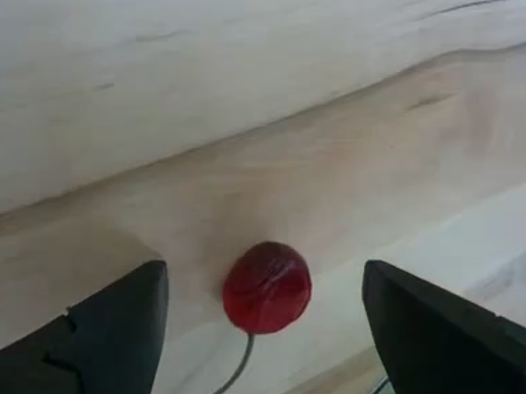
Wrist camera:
* **Euclidean distance to the small red cherry at [267, 287] from fingertips:** 0.3 centimeters.
